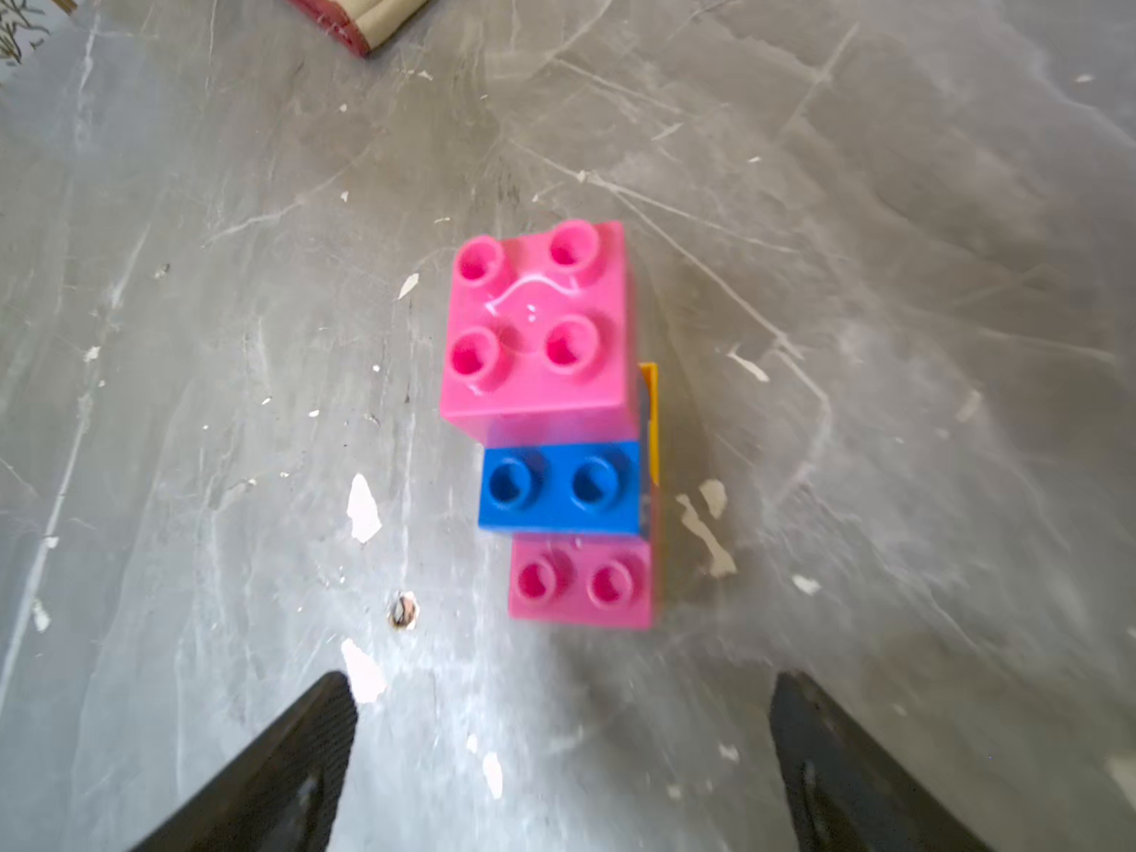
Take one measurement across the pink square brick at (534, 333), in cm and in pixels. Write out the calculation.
True size ≈ 3.0 cm
Opposite edges: (447, 338), (634, 329)
Apparent size = sqrt((634 - 447)^2 + (338 - 329)^2) = 187 px
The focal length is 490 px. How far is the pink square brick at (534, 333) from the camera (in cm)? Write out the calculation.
Depth = focal length * true size / apparent size = 490 * 3.0 / 187 = 7.9 cm
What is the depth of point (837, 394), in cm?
13.8
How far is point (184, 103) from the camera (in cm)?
26.8
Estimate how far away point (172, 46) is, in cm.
28.7
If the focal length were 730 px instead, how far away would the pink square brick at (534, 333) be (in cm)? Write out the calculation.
Depth = focal length * true size / apparent size = 730 * 3.0 / 187 = 11.7 cm
